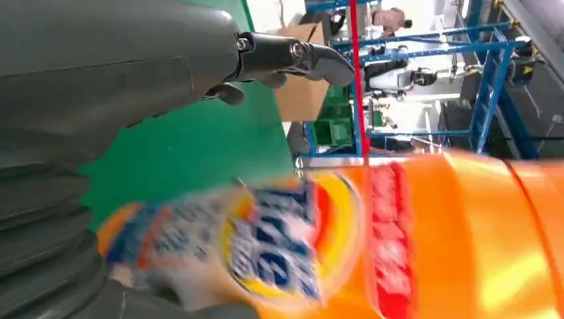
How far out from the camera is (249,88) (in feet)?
2.17

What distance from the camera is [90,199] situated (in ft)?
0.99

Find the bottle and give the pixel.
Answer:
(372, 239)
